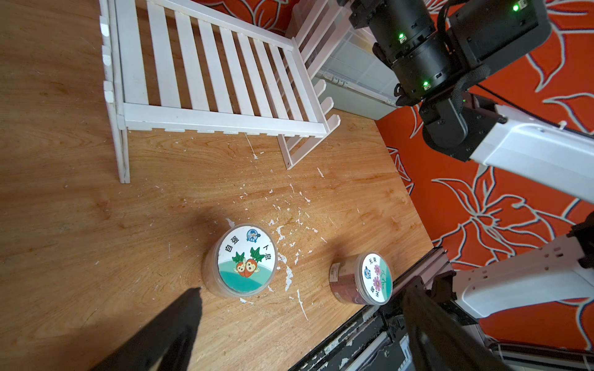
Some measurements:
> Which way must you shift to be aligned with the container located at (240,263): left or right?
left
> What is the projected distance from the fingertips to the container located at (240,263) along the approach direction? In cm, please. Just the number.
12.3
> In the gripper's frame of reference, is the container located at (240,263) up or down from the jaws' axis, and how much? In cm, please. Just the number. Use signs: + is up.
-11.5
